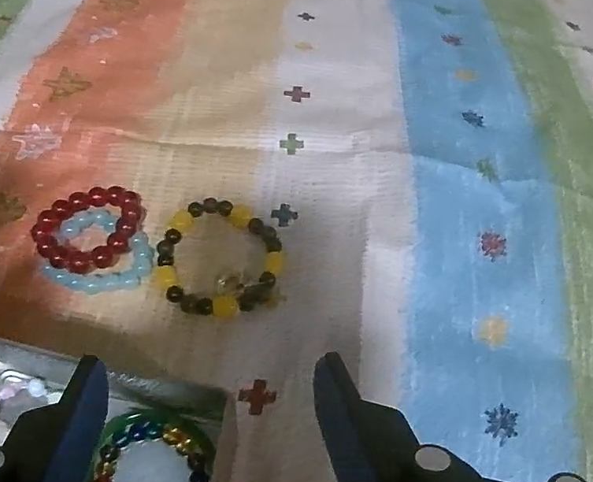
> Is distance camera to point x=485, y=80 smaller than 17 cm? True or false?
false
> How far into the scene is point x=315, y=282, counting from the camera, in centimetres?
27.5 cm or so.
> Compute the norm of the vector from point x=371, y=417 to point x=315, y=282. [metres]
roughly 0.182 m
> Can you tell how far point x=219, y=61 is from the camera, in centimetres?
That's 37.5 cm.
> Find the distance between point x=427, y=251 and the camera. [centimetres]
It's roughly 28.9 cm from the lens.
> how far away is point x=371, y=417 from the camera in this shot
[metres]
Roughly 0.093 m.
